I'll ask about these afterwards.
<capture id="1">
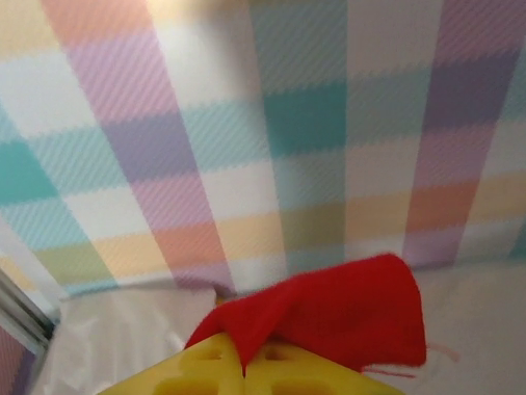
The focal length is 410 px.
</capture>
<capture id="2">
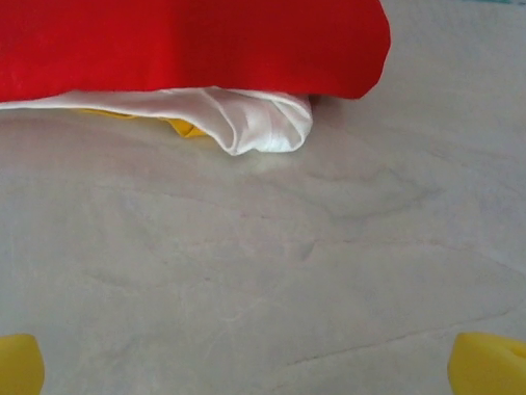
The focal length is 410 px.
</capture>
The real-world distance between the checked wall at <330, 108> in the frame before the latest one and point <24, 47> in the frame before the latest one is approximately 30.6cm.
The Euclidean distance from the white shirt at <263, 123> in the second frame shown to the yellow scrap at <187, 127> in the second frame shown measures 4.2cm.
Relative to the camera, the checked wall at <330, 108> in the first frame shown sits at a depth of 44.5cm.
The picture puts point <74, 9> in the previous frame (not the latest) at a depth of 34.7cm.
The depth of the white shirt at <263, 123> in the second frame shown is 21.8cm.
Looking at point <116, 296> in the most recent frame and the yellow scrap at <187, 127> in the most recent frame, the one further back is the yellow scrap at <187, 127> in the most recent frame.
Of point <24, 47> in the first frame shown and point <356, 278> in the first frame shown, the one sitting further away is point <24, 47> in the first frame shown.
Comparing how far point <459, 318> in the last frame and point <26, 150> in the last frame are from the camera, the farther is point <26, 150> in the last frame.
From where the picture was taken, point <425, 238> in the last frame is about 19.8cm away.
